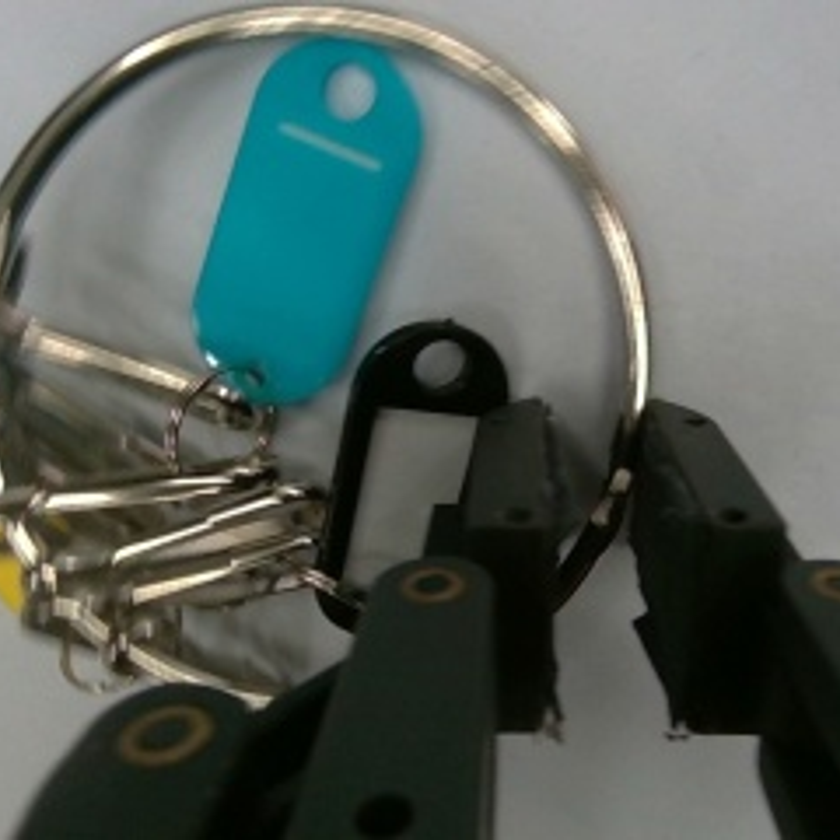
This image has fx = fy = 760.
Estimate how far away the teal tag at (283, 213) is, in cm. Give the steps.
Actual size ≈ 2.1 cm
Endpoints: (224, 193), (387, 248)
Size in pixels = sqrt((387 - 224)^2 + (248 - 193)^2) = 172 px
Depth = focal length * actual size / size in pixels = 760 * 2.1 / 172 = 9.3 cm
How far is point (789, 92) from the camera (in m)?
0.094
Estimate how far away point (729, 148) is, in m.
0.097
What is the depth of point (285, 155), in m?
0.094
